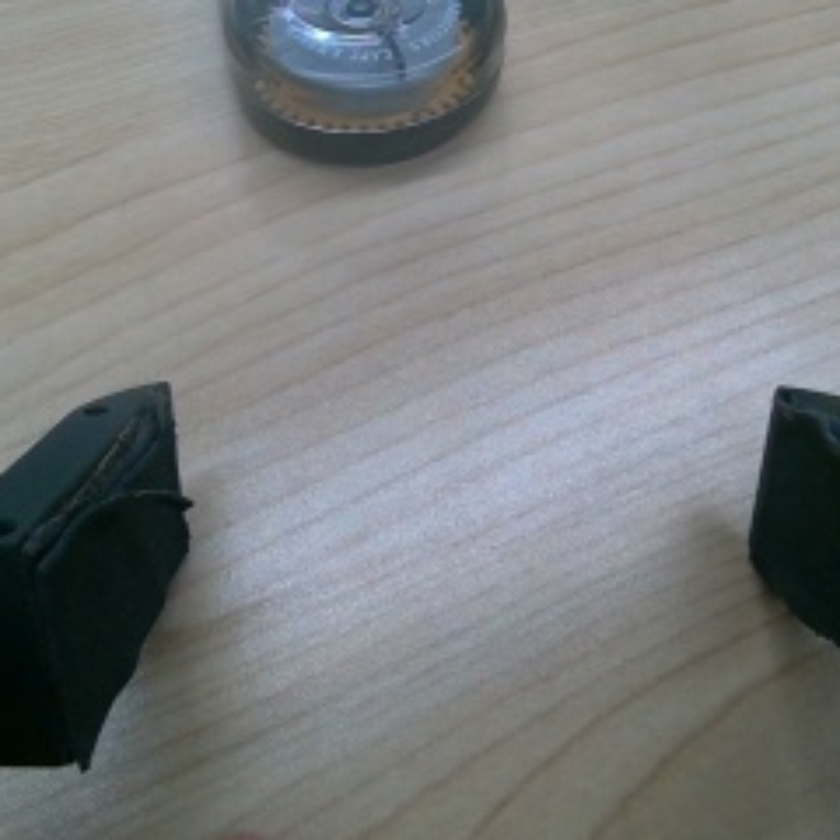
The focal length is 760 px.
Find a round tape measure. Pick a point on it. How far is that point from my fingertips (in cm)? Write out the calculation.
Where the fingertips would meet: pixel (460, 433), depth ≈ 11.2 cm
Round tape measure: pixel (362, 68), depth ≈ 12.3 cm
Ahead = object depth - fingertip depth = 12.3 - 11.2 = 1.1 cm
Right of the fingertips ≈ -1.5 cm
Down from the fingertips ≈ -5.9 cm
Distance = sqrt(ahead^2 + right^2 + down^2) = sqrt(1.1^2 + (-1.5)^2 + (-5.9)^2) = 6.2 cm
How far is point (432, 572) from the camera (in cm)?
10.1
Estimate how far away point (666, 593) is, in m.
0.10
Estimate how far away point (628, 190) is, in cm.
13.0
